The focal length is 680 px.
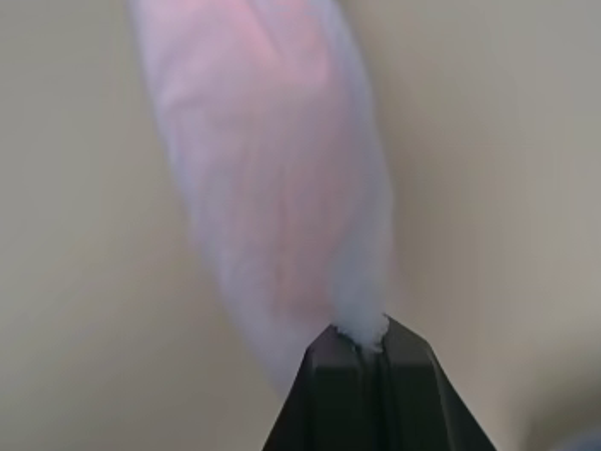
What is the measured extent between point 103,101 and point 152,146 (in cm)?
4.0

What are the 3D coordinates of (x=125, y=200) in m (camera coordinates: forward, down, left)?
(0.360, -0.012, 0.092)

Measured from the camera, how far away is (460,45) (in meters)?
0.381

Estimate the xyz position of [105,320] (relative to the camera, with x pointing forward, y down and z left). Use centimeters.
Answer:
(33.9, 4.8, 9.9)

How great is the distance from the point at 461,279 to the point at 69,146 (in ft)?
0.728

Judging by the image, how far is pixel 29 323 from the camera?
0.341 metres

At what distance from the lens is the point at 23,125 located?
0.378 meters

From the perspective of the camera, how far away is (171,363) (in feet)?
1.086

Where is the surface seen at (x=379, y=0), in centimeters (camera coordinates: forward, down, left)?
(39.5, -12.6, -4.5)

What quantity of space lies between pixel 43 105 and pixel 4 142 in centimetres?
3.0

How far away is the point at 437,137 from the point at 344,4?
9.7 centimetres

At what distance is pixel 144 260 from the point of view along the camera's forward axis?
34.8cm

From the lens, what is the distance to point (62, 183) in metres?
0.366

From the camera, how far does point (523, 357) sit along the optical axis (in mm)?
330

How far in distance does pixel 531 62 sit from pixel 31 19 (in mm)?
281

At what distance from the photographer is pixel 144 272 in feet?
1.134

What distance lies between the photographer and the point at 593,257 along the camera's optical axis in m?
0.341

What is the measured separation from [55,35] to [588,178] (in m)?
0.303
